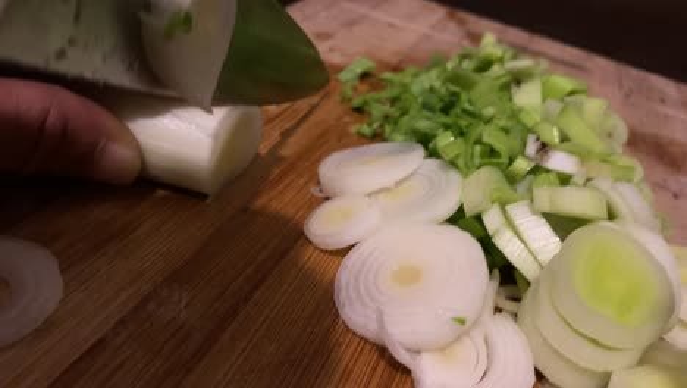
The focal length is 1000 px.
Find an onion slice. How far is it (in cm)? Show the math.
Pixel: (413, 285)
Edges: (335, 294), (488, 275)
Size in the image = √((488 − 335)² + (294 − 275)²) = 154 px
Physical size ≈ 4.0 cm
Distance from the camera = focal length × physical size / size in the image = 1000 × 4.0 / 154 = 26.0 cm
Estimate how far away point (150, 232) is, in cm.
26.5
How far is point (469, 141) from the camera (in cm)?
30.1
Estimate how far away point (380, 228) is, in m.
0.278
